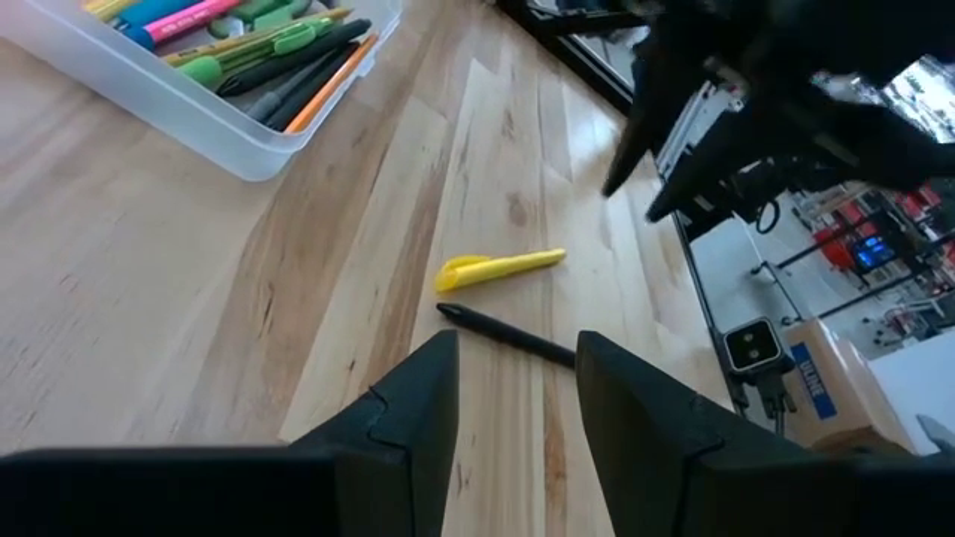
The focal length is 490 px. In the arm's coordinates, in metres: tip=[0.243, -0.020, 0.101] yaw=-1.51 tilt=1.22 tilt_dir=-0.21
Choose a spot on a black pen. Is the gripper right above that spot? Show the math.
Black pen: pixel (463, 315)
Spot straight below the gripper: (328, 505)
Offset right in the picture ≈ 0.051 m
Offset up in the picture ≈ 0.108 m
Picture right, in the arm's axes = (cos(yaw), sin(yaw)) = (cos(-1.51), sin(-1.51)) = (0.061, -0.998)
Picture up, in the arm's axes = (-sin(yaw), cos(yaw)) = (0.998, 0.061)
Move = offset right × picture right + offset up × picture up = 0.051 × (0.061, -0.998) + 0.108 × (0.998, 0.061) = (0.111, -0.044) m
New position = tip + move = (0.243, -0.020) + (0.111, -0.044) = (0.354, -0.064) m
Distance to move = √(0.111² + (-0.044)²) = 0.119 m
Lined up (within 0.02 m)? 0.119 ≥ 0.02, so no
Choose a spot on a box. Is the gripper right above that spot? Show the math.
Box: pixel (48, 24)
Spot straight below the gripper: (328, 505)
Offset right in the picture ≈ -0.159 m
Offset up in the picture ≈ 0.132 m
Picture right, in the arm's axes = (cos(yaw), sin(yaw)) = (cos(-1.51), sin(-1.51)) = (0.061, -0.998)
Picture up, in the arm's axes = (-sin(yaw), cos(yaw)) = (0.998, 0.061)
Move = offset right × picture right + offset up × picture up = -0.159 × (0.061, -0.998) + 0.132 × (0.998, 0.061) = (0.122, 0.167) m
New position = tip + move = (0.243, -0.020) + (0.122, 0.167) = (0.365, 0.147) m
Distance to move = √(0.122² + 0.167²) = 0.207 m
Lined up (within 0.02 m)? 0.207 ≥ 0.02, so no
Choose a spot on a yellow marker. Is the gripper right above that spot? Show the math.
Yellow marker: pixel (469, 269)
Spot straight below the gripper: (328, 505)
Offset right in the picture ≈ 0.050 m
Offset up in the picture ≈ 0.139 m
Picture right, in the arm's axes = (cos(yaw), sin(yaw)) = (cos(-1.51), sin(-1.51)) = (0.061, -0.998)
Picture up, in the arm's axes = (-sin(yaw), cos(yaw)) = (0.998, 0.061)
Move = offset right × picture right + offset up × picture up = 0.050 × (0.061, -0.998) + 0.139 × (0.998, 0.061) = (0.142, -0.041) m
New position = tip + move = (0.243, -0.020) + (0.142, -0.041) = (0.385, -0.061) m
Distance to move = √(0.142² + (-0.041)²) = 0.148 m
Lined up (within 0.02 m)? 0.148 ≥ 0.02, so no
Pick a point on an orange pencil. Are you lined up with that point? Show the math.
Orange pencil: pixel (330, 88)
Spot straight below the gripper: (328, 505)
Offset right in the picture ≈ -0.062 m
Offset up in the picture ≈ 0.206 m
Picture right, in the arm's axes = (cos(yaw), sin(yaw)) = (cos(-1.51), sin(-1.51)) = (0.061, -0.998)
Picture up, in the arm's axes = (-sin(yaw), cos(yaw)) = (0.998, 0.061)
Move = offset right × picture right + offset up × picture up = -0.062 × (0.061, -0.998) + 0.206 × (0.998, 0.061) = (0.202, 0.074) m
New position = tip + move = (0.243, -0.020) + (0.202, 0.074) = (0.445, 0.054) m
Distance to move = √(0.202² + 0.074²) = 0.215 m
Lined up (within 0.02 m)? 0.215 ≥ 0.02, so no
